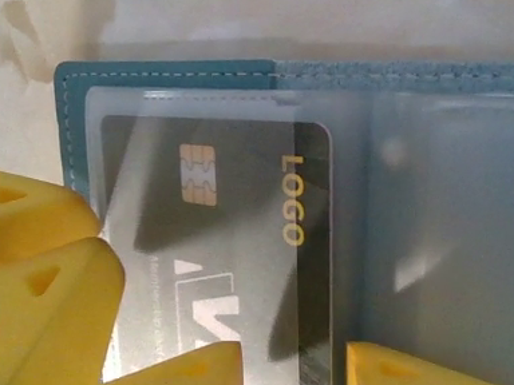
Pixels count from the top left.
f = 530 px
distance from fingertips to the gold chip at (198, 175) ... 39 mm
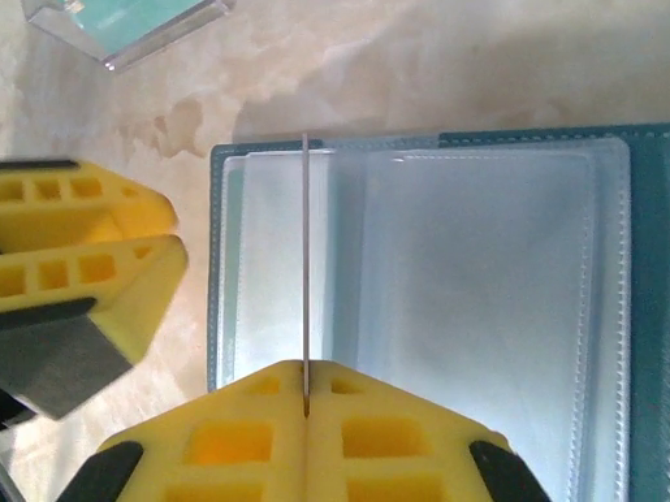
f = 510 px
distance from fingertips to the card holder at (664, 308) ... 73 mm
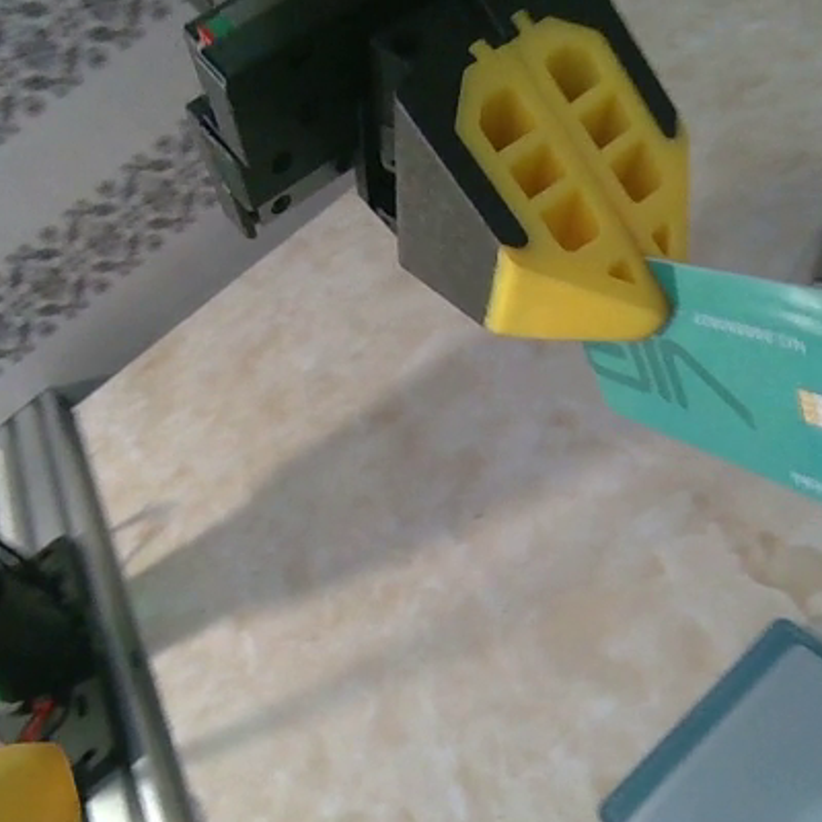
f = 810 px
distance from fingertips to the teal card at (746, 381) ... 106 mm
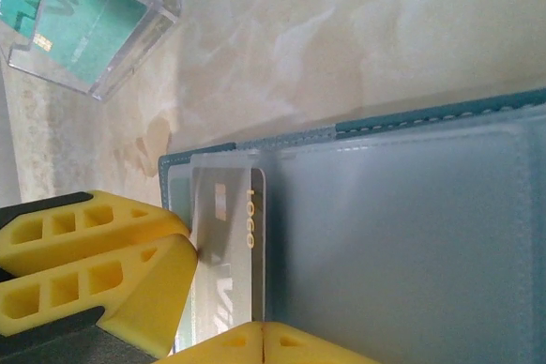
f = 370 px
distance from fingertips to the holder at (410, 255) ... 43 mm
